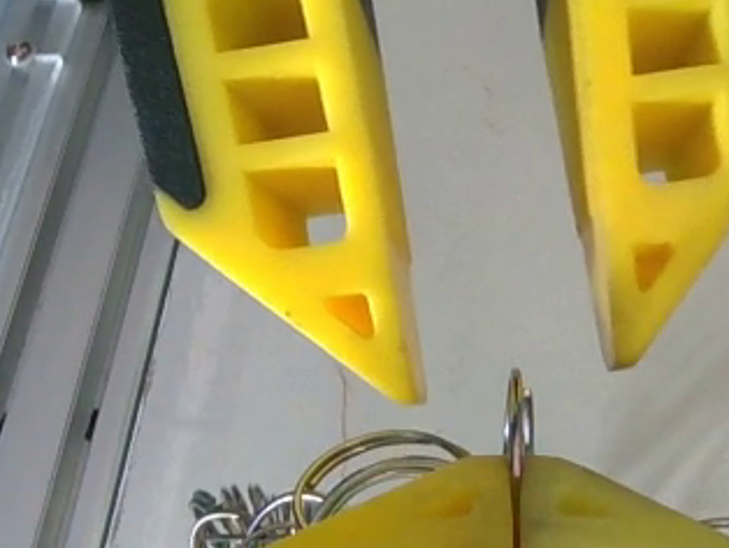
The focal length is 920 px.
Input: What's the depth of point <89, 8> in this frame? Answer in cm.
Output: Around 37.8 centimeters.
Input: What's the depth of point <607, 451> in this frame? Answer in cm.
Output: Around 29.3 centimeters.
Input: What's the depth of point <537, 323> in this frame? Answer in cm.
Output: Around 31.1 centimeters.
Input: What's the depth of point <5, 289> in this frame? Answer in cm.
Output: Around 33.8 centimeters.
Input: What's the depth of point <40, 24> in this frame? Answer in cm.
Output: Around 37.7 centimeters.
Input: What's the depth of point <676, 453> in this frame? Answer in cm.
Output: Around 29.0 centimeters.
